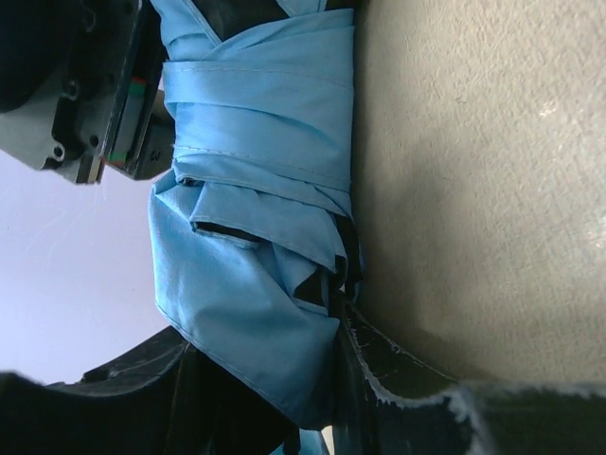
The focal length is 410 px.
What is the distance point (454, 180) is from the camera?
0.300 feet

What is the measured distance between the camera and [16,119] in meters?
0.131

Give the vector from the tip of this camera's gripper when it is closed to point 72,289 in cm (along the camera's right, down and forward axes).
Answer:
(-31.6, 6.2, 42.0)

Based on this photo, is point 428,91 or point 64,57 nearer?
point 428,91

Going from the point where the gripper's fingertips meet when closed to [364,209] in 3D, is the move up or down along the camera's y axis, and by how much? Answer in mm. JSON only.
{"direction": "up", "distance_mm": 31}

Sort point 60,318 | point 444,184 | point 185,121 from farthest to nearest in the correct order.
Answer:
point 60,318 → point 185,121 → point 444,184

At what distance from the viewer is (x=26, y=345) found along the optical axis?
0.531 meters

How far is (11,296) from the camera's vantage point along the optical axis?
542 mm

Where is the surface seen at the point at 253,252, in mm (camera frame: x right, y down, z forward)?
(-13, 7, 106)

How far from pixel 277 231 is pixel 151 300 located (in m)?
0.543

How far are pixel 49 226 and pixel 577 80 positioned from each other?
66.2 cm

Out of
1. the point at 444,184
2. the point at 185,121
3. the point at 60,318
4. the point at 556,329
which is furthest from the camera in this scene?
the point at 60,318

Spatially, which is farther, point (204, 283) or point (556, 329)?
point (204, 283)

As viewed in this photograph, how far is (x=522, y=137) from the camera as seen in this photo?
7.4cm

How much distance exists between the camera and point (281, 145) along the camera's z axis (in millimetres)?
115

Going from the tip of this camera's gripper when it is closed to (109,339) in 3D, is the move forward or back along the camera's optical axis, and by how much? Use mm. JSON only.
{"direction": "forward", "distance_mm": 415}

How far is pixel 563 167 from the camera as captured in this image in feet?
0.221

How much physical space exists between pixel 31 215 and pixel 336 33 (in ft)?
2.009

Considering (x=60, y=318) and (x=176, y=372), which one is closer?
(x=176, y=372)

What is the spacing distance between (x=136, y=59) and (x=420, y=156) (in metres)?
0.091

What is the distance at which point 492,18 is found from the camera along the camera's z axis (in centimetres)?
7.7

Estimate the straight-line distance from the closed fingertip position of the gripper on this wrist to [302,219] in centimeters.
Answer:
4.5

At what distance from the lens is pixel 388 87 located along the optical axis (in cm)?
11.1

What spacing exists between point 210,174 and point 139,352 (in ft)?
0.154

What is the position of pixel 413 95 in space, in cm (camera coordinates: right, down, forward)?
(2.7, -3.3, 10.2)

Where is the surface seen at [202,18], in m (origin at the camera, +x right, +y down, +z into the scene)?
(-0.027, -0.055, 0.107)

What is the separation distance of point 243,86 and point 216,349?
2.72 inches
